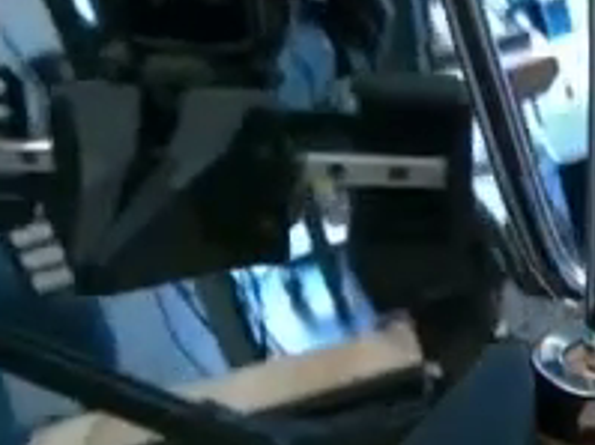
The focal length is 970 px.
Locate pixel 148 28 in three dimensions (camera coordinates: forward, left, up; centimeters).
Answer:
(32.8, 4.5, 6.2)

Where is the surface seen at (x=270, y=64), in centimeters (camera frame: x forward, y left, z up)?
(33.3, 0.7, 5.3)

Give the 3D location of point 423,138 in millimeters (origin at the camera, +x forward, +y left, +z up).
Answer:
(302, -40, 26)

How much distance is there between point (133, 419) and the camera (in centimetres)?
61.4

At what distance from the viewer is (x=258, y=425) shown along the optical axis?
0.623m

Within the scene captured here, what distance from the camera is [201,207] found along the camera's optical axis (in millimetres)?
292

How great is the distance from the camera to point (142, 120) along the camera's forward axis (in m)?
0.315

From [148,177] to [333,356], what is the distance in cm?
46.7

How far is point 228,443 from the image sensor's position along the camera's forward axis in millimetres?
616

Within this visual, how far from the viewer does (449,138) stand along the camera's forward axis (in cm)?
29.9

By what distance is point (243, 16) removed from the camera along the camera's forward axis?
319 mm

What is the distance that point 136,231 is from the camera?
272mm

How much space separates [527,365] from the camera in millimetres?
95

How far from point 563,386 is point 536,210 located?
1.9 cm
